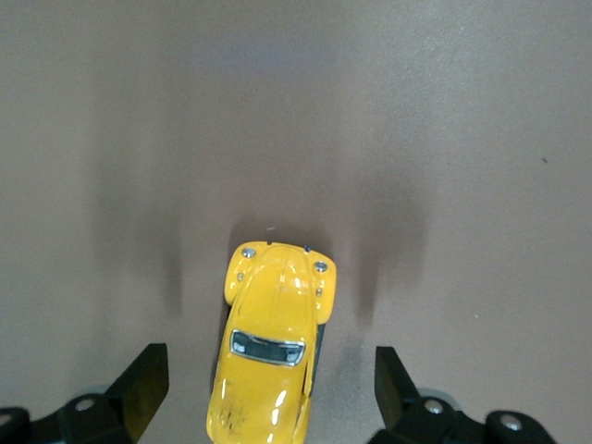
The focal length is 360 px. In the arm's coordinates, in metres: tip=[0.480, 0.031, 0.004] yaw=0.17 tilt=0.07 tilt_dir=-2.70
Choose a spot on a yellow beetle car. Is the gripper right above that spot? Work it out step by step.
Yellow beetle car: at (271, 351)
Where the gripper would land: (274, 353)
Gap right in the picture ≈ 0.001 m
Gap up in the picture ≈ 0.011 m
Picture right, in the arm's axes = (cos(yaw), sin(yaw)) = (cos(0.17), sin(0.17)) = (0.986, 0.169)
Picture up, in the arm's axes = (-sin(yaw), cos(yaw)) = (-0.169, 0.986)
Move = gap right × picture right + gap up × picture up = 0.001 × (0.986, 0.169) + 0.011 × (-0.169, 0.986) = (-0.001, 0.011) m
New position = tip + move = (0.480, 0.031) + (-0.001, 0.011) = (0.479, 0.042) m
Distance to move = √((-0.001)² + 0.011²) = 0.011 m
Lined up (within 0.02 m)? 0.011 < 0.02, so yes
